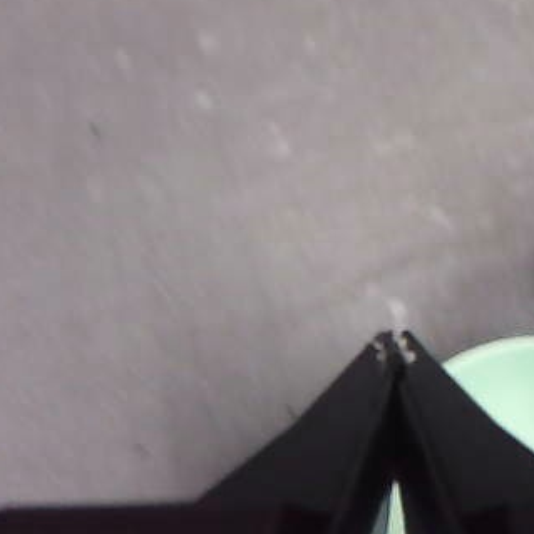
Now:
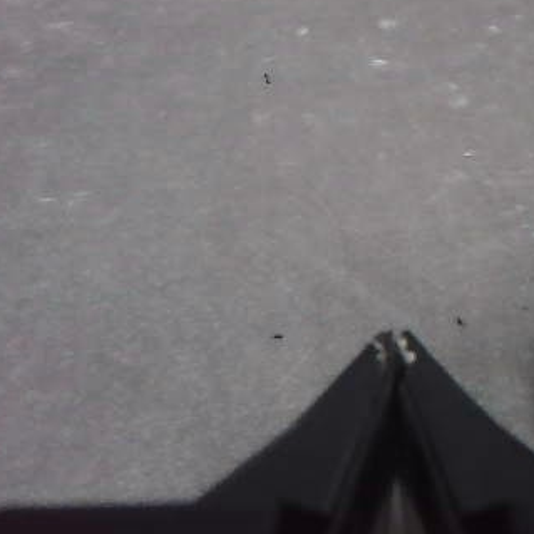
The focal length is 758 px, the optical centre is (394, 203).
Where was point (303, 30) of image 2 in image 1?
[123, 57]
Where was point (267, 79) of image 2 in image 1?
[94, 131]
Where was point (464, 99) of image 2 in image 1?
[285, 145]
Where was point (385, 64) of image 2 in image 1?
[210, 102]
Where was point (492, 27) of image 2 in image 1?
[310, 43]
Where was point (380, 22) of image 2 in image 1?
[200, 40]
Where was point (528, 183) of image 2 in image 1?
[342, 248]
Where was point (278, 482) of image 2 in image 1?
on the gripper
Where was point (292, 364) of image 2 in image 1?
[155, 476]
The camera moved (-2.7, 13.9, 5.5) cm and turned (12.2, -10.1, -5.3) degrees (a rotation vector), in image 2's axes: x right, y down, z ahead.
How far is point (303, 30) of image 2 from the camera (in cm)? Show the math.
In image 1: (123, 57)
Lens distortion: small
With the camera's turn undone = (123, 57) rotated by (-12.2, 10.1, 5.3) degrees = (277, 206)
Parallax in y = 206 - 30 = 176 px
Pixels from centre = 206 - 203 = 3 px
Depth = (focal length * move down - pixels from centre * move ahead) / parallax = (758 * 13.9 - 3 * 5.5) / 176 = (10536.2 - 16.5) / 176 = 10519.7 / 176 = 59.8 cm
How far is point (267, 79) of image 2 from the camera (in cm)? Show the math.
In image 1: (94, 131)
Lens distortion: small
With the camera's turn undone = (94, 131) rotated by (-12.2, 10.1, 5.3) degrees = (240, 273)
Parallax in y = 273 - 79 = 194 px
Pixels from centre = 273 - 203 = 70 px
Depth = (focal length * move down - pixels from centre * move ahead) / parallax = (758 * 13.9 - 70 * 5.5) / 194 = (10536.2 - 385) / 194 = 10151.2 / 194 = 52.3 cm
